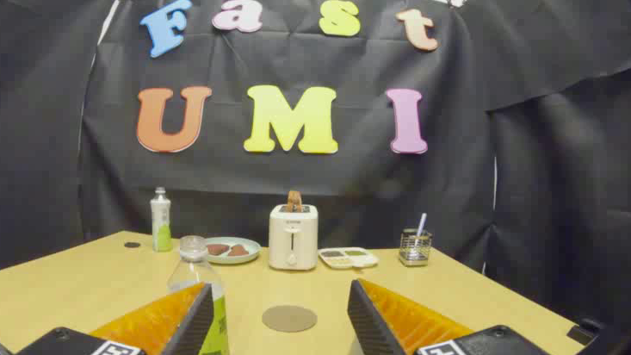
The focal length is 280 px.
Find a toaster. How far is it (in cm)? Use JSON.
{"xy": [293, 236], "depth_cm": 67.0}
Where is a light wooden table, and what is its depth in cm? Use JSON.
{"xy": [87, 287], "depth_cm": 40.9}
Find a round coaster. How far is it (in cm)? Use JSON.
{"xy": [289, 318], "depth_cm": 41.1}
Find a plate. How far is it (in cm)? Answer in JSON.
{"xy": [231, 250], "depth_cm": 77.0}
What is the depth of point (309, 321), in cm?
39.7
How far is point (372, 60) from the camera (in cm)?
102.3
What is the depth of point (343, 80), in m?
1.02
